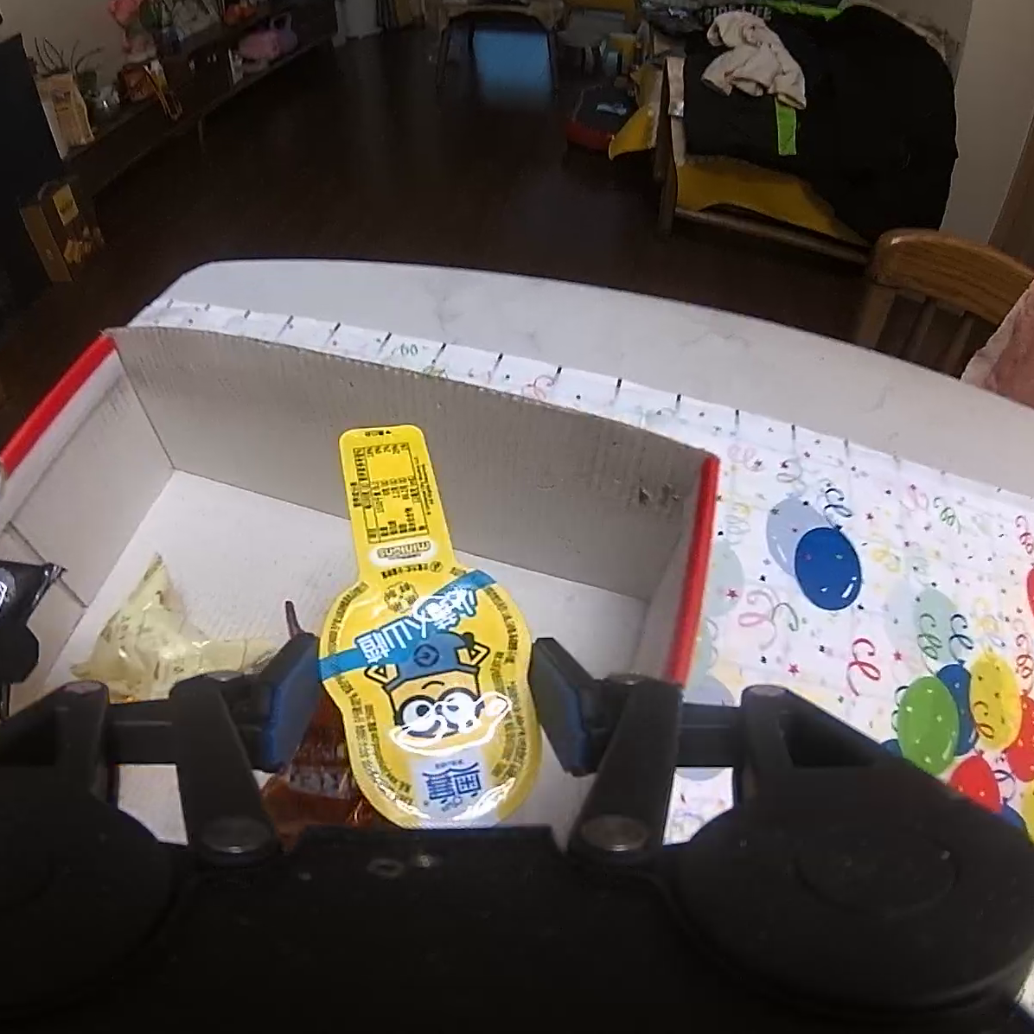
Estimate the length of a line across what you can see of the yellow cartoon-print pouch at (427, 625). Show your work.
True size ≈ 4.7 cm
Edge pixels: (321, 634), (521, 618)
Size in the image = √((521 − 321)² + (634 − 618)²) = 201 px
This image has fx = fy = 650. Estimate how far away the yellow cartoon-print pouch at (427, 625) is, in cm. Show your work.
Depth = focal length × true size / size in the image = 650 × 4.7 / 201 = 15.2 cm
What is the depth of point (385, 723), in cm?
13.6
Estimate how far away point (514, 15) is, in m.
2.417
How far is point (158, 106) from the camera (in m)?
2.210
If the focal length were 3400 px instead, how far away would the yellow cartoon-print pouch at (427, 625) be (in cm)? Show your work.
Depth = focal length × true size / size in the image = 3400 × 4.7 / 201 = 79.5 cm
